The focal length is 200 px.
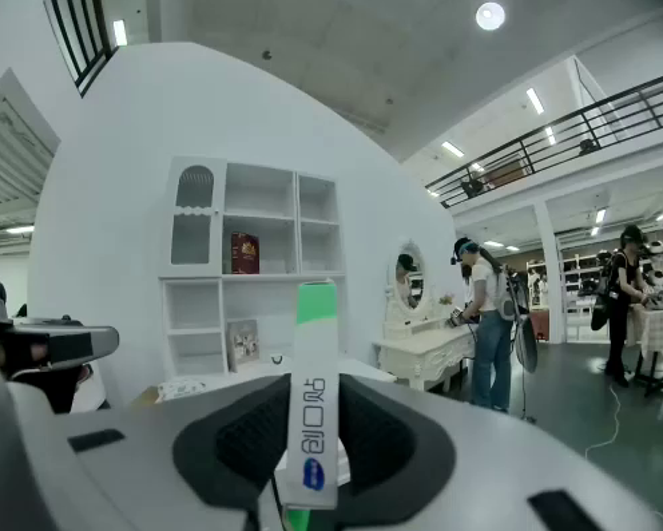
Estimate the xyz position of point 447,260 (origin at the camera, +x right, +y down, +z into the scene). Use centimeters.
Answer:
(140.3, -7.3, 229.6)

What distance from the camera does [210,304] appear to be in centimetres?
104.2

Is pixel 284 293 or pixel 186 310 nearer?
pixel 186 310

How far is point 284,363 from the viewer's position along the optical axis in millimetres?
970

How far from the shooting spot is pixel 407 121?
191.59 inches

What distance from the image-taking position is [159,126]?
0.95 meters

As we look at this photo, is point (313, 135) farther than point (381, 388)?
Yes

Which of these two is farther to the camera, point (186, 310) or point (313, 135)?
point (313, 135)

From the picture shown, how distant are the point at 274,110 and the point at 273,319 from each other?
5.511ft

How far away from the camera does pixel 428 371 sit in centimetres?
121.2

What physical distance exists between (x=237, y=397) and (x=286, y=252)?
1219 millimetres

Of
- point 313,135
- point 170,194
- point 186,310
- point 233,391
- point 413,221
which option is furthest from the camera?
point 413,221

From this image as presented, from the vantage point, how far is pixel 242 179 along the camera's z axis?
3.818 ft

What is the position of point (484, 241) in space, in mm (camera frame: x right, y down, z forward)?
(4397, -721, 5102)

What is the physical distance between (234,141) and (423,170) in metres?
6.18

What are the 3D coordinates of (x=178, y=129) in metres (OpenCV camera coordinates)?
(-1.026, -0.957, 1.021)

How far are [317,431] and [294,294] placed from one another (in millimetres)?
1273

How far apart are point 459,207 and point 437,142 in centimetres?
212.7

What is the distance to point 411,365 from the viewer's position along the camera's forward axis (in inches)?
48.74

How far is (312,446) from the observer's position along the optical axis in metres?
0.08

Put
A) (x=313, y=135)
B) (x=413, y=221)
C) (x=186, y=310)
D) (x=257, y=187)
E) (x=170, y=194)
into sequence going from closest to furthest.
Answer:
1. (x=170, y=194)
2. (x=186, y=310)
3. (x=257, y=187)
4. (x=313, y=135)
5. (x=413, y=221)

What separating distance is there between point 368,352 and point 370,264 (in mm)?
721

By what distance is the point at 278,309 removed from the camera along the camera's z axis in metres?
1.26
